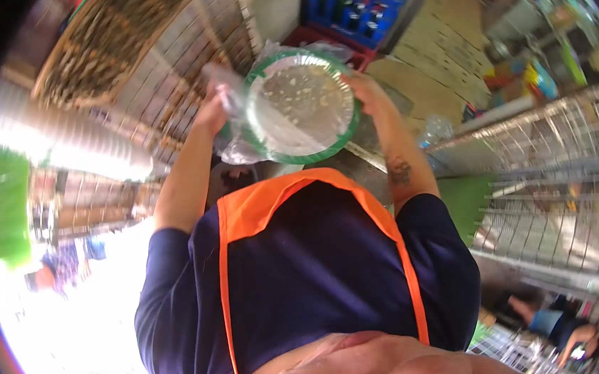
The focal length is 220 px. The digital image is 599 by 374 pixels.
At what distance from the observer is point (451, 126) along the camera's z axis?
1.01 m

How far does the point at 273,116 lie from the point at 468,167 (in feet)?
2.63

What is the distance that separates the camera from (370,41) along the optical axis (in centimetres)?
83.3

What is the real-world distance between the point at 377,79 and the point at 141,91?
51.57 inches

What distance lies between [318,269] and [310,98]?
359mm

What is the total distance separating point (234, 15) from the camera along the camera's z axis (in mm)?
460

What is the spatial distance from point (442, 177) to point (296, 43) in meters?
0.96

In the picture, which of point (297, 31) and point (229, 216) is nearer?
point (229, 216)

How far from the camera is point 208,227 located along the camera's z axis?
27.4cm

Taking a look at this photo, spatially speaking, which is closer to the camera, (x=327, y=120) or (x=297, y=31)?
(x=327, y=120)

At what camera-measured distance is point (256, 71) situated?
42.3 centimetres

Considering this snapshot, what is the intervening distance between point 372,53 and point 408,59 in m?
0.55

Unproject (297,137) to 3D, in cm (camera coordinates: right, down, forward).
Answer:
(-0.4, -9.9, 43.3)

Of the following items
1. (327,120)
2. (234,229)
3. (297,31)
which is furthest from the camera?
(297,31)

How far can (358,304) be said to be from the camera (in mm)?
170

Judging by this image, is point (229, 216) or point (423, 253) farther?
point (229, 216)

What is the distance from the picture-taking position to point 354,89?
0.41 meters

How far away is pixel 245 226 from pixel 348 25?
0.99m

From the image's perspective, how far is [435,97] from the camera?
1.21 metres

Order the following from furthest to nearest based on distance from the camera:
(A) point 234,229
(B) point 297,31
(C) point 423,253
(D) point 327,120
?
(B) point 297,31, (D) point 327,120, (A) point 234,229, (C) point 423,253

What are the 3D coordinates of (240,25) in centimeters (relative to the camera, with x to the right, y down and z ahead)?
(-18.3, -48.1, 50.7)

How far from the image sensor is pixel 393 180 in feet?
1.28

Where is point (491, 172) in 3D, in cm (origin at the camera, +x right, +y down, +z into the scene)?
(70.0, -5.8, 57.5)
